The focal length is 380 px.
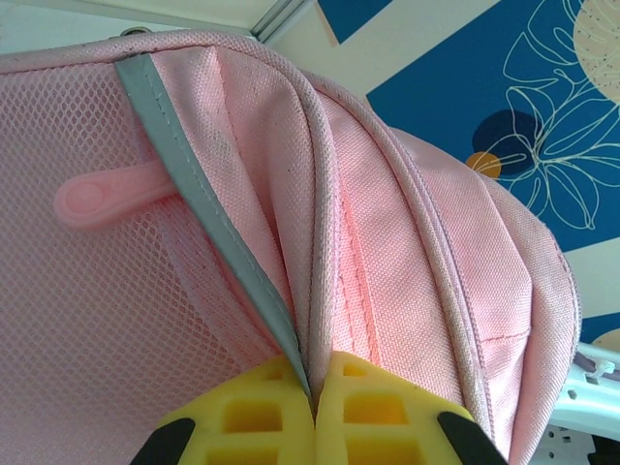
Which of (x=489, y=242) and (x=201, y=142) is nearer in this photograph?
(x=201, y=142)

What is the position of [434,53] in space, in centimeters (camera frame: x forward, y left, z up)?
(66.3, -21.7, 31.2)

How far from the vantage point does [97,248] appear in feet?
0.35

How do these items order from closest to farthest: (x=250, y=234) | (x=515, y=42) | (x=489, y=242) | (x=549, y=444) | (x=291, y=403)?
(x=291, y=403) < (x=250, y=234) < (x=489, y=242) < (x=549, y=444) < (x=515, y=42)

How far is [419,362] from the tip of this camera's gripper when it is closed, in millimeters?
32

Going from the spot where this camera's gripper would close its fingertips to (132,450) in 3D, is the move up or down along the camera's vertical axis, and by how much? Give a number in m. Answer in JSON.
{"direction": "down", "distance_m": 0.025}

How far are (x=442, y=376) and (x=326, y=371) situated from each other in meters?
0.05

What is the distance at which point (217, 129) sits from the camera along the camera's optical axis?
101 millimetres

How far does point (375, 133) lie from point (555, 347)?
9.9 centimetres

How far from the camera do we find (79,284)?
0.11m

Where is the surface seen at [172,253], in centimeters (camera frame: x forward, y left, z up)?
(10.3, 3.7, -0.6)

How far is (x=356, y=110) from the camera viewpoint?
11.4 centimetres

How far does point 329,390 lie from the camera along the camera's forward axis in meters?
0.07

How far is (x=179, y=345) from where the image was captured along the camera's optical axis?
0.341 ft

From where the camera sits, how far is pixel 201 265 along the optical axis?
100 millimetres

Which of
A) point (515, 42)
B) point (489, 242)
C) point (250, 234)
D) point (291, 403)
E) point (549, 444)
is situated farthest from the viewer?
point (515, 42)

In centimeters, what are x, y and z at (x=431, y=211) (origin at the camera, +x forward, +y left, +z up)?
(11.5, -3.7, 0.6)

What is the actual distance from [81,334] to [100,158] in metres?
0.05

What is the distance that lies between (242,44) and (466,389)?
0.12 meters

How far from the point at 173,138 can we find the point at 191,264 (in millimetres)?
33

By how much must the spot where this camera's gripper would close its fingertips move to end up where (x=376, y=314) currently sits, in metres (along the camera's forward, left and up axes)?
(0.013, -0.017, 0.012)

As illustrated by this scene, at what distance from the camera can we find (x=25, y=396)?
10.4cm

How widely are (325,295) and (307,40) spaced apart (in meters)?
0.81

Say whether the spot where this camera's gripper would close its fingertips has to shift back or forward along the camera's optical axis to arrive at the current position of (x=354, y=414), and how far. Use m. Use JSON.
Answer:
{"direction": "back", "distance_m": 0.020}

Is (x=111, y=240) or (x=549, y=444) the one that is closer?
(x=111, y=240)

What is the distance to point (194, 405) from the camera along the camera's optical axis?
68 millimetres

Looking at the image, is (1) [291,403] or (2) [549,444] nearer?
(1) [291,403]
